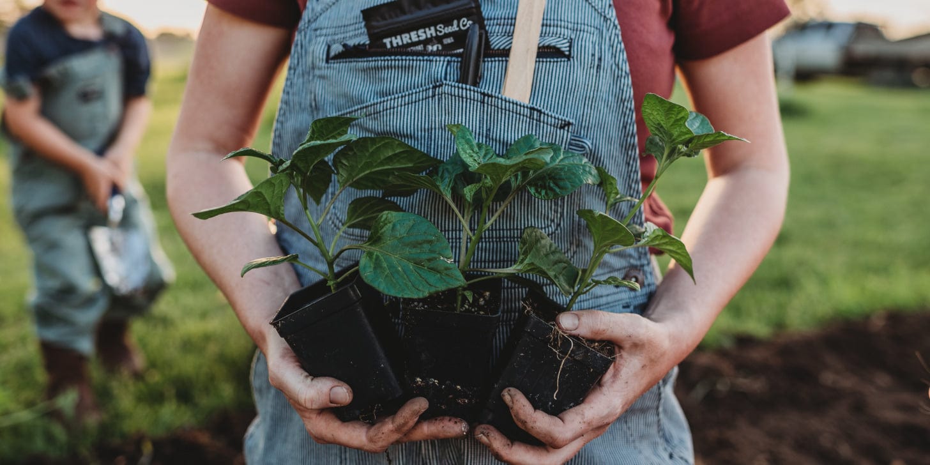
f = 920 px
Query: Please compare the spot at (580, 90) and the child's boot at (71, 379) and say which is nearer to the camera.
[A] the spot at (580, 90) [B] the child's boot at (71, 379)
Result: A
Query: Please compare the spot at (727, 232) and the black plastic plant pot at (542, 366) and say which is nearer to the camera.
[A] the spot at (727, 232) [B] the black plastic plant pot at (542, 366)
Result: B
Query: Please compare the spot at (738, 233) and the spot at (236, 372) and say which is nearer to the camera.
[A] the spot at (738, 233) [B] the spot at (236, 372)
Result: A
